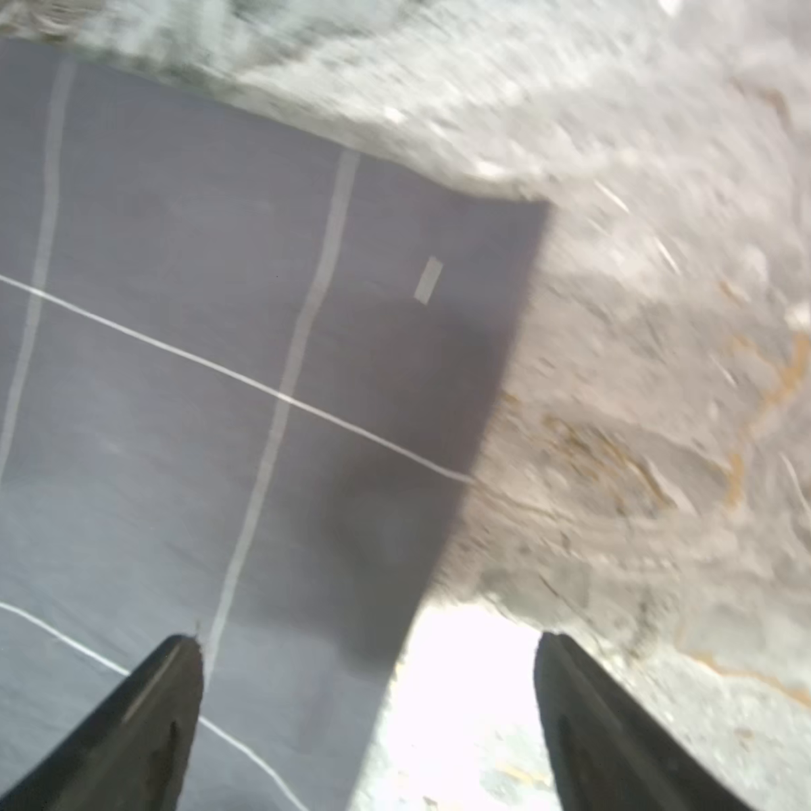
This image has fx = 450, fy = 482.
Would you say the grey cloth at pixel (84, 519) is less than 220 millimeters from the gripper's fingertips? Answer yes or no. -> yes
